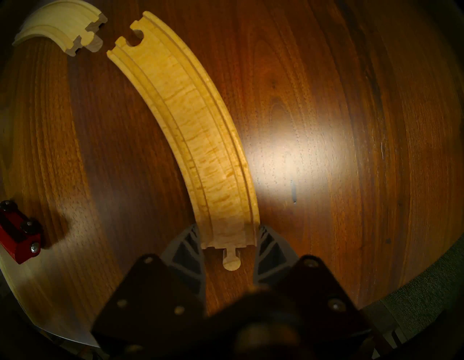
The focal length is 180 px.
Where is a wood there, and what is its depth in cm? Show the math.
Position in the image: (163, 69)
Edge pixels: (172, 149), (232, 120)
Size in pixels = sqrt((232 - 172)**2 + (149 - 120)**2) = 67 px
True size ~ 3.8 cm
Depth = focal length * true size / size in pixels = 180 * 3.8 / 67 = 10.2 cm
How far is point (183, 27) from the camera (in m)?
0.10
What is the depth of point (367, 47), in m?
0.10
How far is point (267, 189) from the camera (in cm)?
11.9
